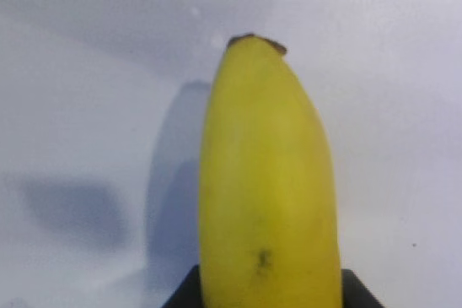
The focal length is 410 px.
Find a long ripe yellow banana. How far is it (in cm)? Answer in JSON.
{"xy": [271, 276], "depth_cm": 8.3}
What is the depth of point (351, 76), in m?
0.134
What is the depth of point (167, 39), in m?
0.126
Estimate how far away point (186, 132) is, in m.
0.132
